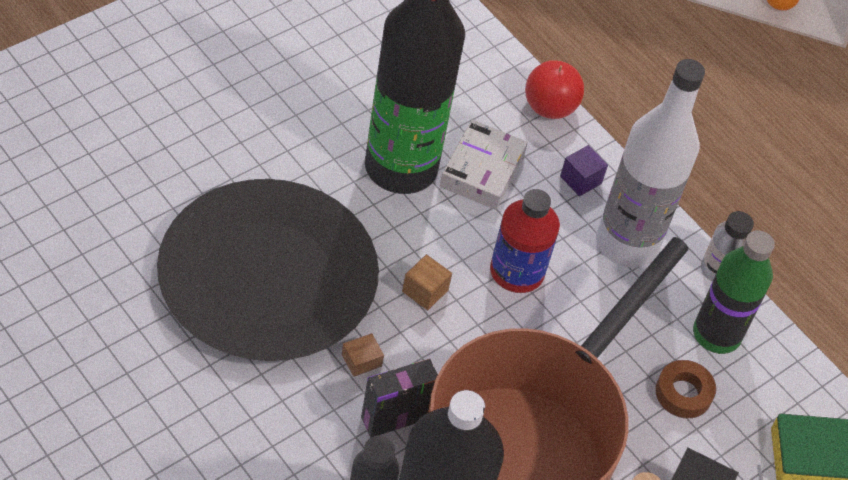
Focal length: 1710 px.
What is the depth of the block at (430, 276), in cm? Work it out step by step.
True size ≈ 4.9 cm
Opposite edges: (414, 299), (440, 264)
Size in the image = √((440 − 414)² + (299 − 264)²) = 44 px
Distance = focal length × true size / size in the image = 1710 × 4.9 / 44 = 190.4 cm
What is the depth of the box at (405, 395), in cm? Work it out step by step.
True size ≈ 7.8 cm
Opposite edges: (362, 409), (432, 388)
Size in the image = √((432 − 362)² + (409 − 388)²) = 73 px
Distance = focal length × true size / size in the image = 1710 × 7.8 / 73 = 182.7 cm
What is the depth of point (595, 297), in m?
1.94
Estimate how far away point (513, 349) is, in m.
1.79
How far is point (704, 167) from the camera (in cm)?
287.5
